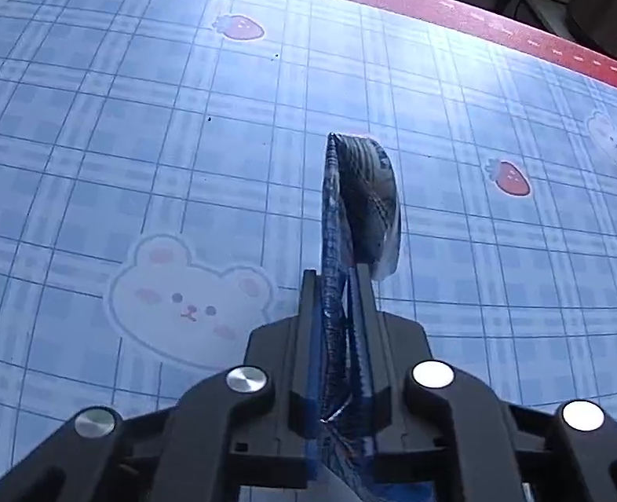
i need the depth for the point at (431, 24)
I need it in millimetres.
approx. 321 millimetres

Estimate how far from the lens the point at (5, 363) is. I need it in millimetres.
approx. 154 millimetres

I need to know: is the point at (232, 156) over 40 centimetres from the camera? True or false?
false

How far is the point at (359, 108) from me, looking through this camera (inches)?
approx. 10.2 inches

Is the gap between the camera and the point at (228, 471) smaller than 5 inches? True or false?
true

